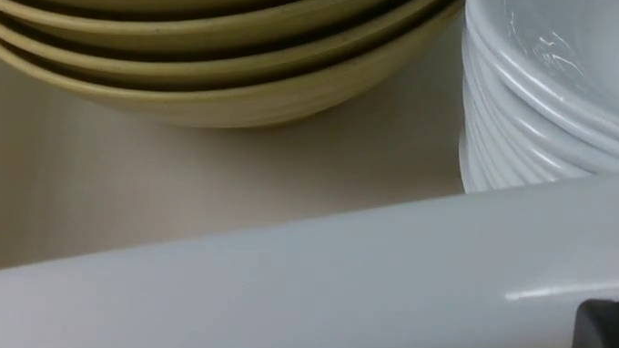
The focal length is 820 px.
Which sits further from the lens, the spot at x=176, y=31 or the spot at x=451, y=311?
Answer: The spot at x=176, y=31.
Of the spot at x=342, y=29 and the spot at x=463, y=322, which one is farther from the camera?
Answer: The spot at x=342, y=29.
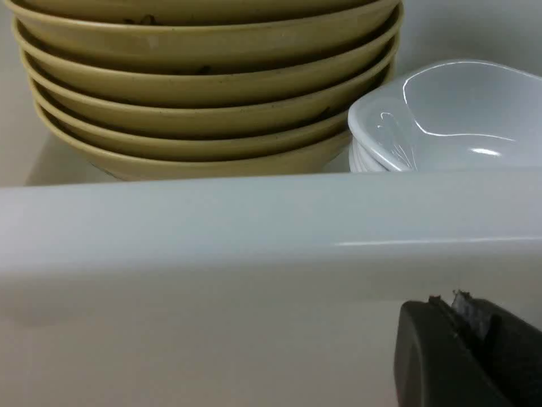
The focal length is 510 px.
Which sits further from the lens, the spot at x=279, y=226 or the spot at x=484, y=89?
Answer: The spot at x=484, y=89.
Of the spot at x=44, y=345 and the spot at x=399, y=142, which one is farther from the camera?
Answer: The spot at x=399, y=142.
